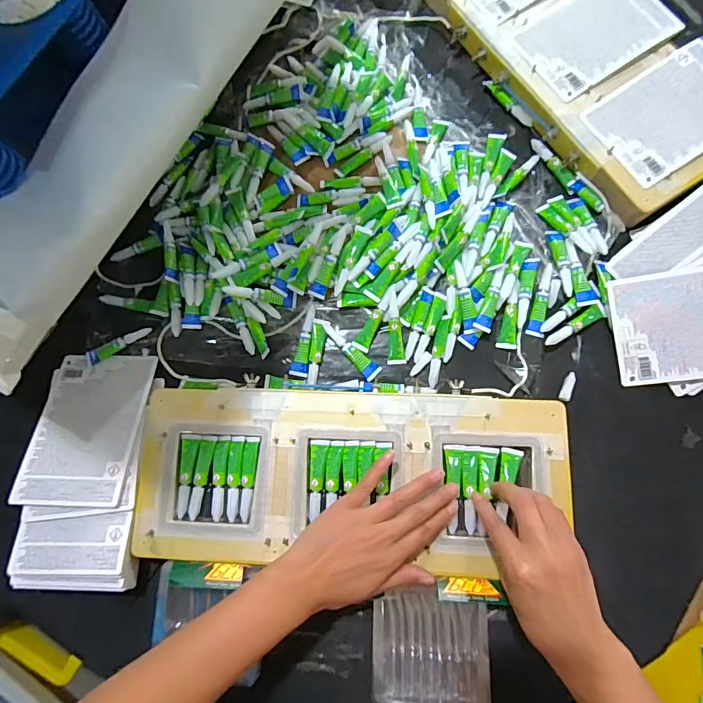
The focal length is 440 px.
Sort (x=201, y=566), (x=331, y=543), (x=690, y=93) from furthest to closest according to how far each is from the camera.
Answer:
1. (x=690, y=93)
2. (x=201, y=566)
3. (x=331, y=543)

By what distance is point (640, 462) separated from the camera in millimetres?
457

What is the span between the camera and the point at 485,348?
1.593 ft

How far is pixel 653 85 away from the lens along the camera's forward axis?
1.619 feet

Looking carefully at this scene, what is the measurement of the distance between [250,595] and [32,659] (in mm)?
506

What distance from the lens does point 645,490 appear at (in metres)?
0.45

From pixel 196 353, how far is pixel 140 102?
0.837ft

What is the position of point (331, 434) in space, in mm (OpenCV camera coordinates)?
(-21, 85, 446)

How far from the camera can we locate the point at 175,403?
461 millimetres

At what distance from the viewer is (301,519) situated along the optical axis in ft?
1.40

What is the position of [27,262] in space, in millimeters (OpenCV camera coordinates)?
(-273, -75, 367)

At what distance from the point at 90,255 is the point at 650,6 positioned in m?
0.68

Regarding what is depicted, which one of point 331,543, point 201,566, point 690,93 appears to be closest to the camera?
point 331,543

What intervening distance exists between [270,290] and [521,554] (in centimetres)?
35.4

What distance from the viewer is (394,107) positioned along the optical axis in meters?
0.55

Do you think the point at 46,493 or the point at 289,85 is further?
the point at 289,85

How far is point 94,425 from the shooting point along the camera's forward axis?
473mm

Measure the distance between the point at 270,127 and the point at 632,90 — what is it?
1.394 feet

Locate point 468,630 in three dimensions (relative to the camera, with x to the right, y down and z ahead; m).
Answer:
(0.108, 0.256, 0.401)

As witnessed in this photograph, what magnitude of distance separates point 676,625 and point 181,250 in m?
0.65

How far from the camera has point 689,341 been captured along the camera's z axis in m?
0.45

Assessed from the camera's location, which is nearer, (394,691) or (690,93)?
(394,691)

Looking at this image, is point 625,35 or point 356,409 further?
point 625,35
